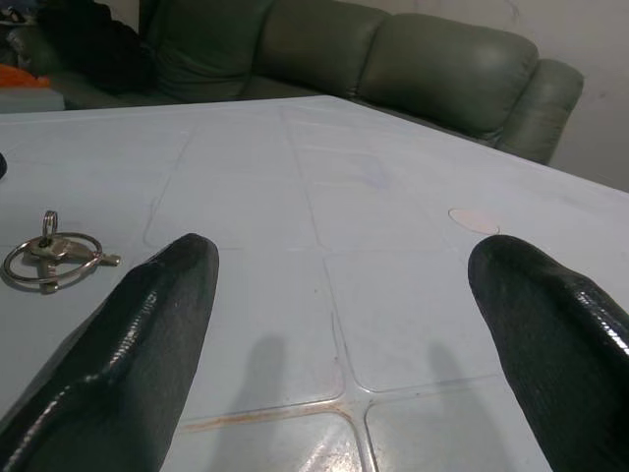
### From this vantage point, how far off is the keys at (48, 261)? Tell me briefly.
Around 19.7 cm.

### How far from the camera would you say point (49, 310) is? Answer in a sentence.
Its depth is about 17.3 cm.

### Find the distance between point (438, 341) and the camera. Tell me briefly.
Roughly 20.8 cm from the viewpoint.

